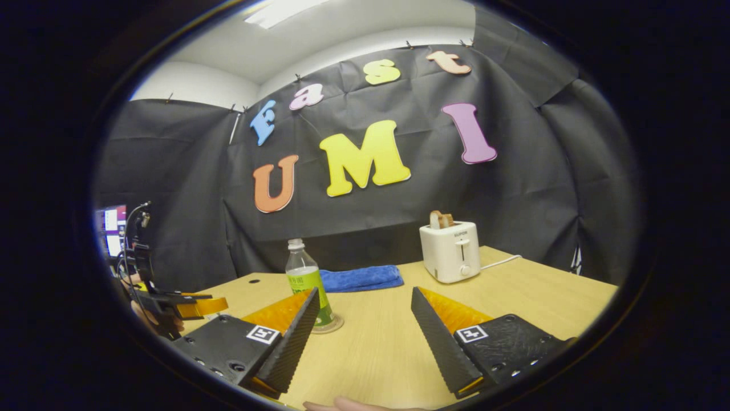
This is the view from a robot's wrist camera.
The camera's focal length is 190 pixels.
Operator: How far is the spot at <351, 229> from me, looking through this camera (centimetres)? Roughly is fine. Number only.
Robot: 72
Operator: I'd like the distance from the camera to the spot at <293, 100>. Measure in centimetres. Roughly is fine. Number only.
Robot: 91
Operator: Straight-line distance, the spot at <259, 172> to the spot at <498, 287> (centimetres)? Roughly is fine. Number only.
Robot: 120
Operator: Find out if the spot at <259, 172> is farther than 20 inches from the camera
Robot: yes
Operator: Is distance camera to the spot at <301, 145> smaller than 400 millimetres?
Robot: no
